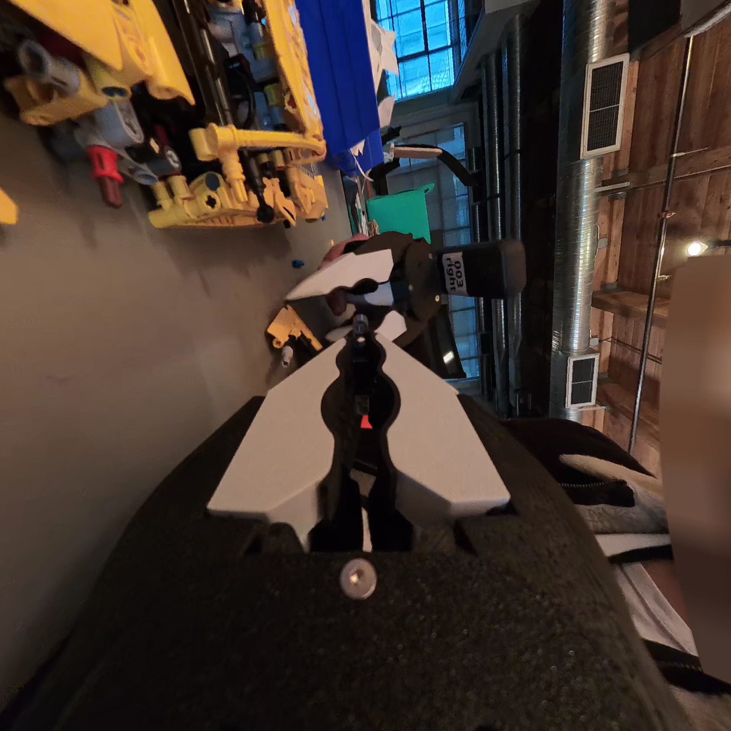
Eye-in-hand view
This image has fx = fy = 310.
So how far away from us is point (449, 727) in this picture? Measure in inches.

~1.4 inches.

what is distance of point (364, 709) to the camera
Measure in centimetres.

~3.8 centimetres.

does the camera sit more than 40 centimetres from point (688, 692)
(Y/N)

N.

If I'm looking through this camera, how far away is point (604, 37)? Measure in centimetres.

~257.3 centimetres.

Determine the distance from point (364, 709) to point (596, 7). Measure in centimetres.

~429.6 centimetres.

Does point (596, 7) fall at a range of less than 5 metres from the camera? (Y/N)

Y.

